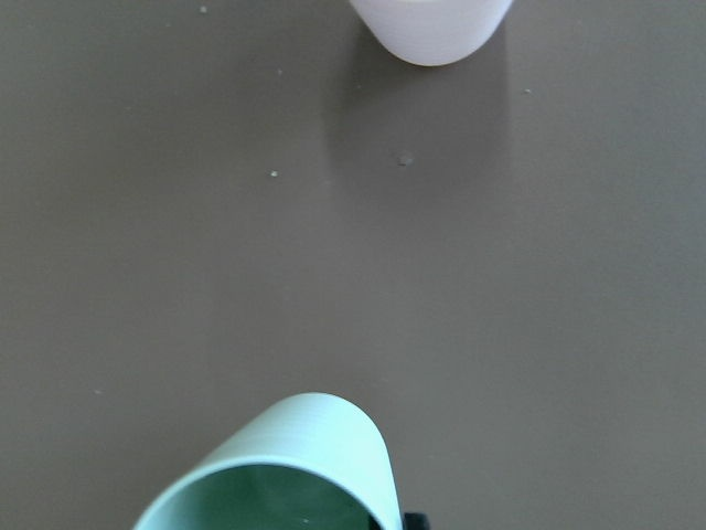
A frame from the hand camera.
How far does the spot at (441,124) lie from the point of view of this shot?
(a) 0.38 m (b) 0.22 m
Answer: (b) 0.22 m
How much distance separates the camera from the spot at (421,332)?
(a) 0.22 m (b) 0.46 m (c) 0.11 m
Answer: (a) 0.22 m
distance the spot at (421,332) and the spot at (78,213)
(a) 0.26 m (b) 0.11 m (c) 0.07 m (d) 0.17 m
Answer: (d) 0.17 m
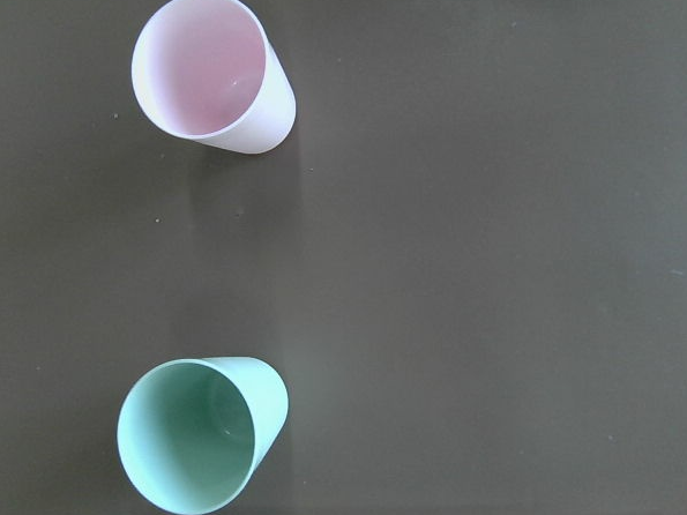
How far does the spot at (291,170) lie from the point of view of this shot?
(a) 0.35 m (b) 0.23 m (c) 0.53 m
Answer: (a) 0.35 m
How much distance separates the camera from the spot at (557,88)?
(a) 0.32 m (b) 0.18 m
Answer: (a) 0.32 m
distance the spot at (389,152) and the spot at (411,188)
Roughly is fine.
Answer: 0.03 m
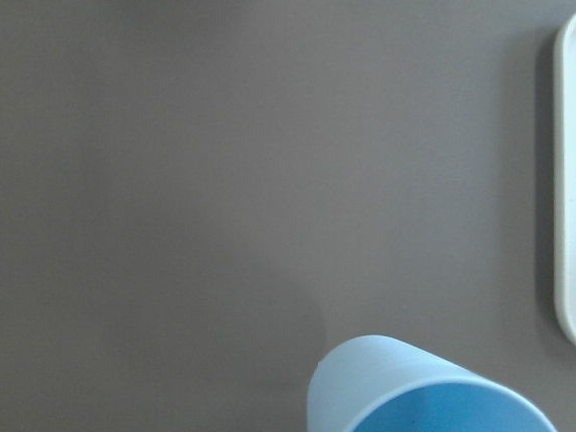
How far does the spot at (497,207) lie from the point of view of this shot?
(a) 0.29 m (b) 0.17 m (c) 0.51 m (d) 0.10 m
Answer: (a) 0.29 m
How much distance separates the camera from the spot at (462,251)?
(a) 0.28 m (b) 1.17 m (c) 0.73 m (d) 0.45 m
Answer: (a) 0.28 m
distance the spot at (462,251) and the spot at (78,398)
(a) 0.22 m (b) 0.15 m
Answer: (a) 0.22 m
